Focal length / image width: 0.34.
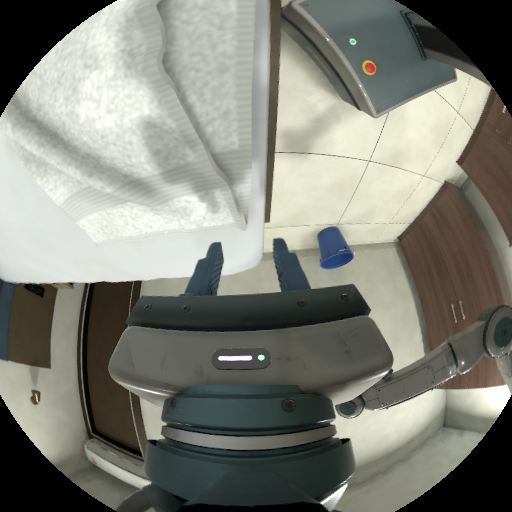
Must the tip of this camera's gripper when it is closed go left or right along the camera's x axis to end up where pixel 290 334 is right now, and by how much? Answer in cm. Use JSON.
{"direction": "right", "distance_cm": 2.0}

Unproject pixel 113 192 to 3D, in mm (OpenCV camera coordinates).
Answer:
(-125, -56, 111)

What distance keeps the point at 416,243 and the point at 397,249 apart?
363mm

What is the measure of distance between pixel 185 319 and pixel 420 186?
1646mm

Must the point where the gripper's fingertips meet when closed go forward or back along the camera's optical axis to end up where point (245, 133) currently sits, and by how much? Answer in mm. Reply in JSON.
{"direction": "back", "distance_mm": 51}

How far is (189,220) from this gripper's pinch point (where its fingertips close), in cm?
8.0

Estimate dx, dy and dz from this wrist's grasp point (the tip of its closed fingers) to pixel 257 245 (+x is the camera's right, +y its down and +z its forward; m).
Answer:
(0.010, -0.011, 0.117)

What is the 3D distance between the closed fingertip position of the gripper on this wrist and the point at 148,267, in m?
0.244

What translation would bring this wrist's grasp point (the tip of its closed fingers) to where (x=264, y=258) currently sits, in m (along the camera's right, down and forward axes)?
(0.082, 0.028, 1.378)

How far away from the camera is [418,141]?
552mm

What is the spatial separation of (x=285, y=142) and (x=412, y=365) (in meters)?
0.903

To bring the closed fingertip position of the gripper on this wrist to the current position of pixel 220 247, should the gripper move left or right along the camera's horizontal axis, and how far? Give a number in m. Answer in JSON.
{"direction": "left", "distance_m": 0.024}

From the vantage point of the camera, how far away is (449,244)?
0.815 meters

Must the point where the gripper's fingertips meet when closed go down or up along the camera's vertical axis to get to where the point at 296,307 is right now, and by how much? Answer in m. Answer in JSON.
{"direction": "down", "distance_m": 0.027}

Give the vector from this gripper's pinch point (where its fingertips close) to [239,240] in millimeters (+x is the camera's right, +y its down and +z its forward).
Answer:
(-16, -16, 88)

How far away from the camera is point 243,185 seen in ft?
0.522

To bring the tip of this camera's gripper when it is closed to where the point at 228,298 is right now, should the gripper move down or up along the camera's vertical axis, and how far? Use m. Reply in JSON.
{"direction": "down", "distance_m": 0.025}

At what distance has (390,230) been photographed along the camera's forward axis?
1.407 m

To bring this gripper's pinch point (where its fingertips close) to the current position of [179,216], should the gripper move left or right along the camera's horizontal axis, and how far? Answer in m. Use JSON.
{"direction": "left", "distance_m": 0.078}

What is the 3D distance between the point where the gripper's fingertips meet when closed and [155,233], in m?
0.126
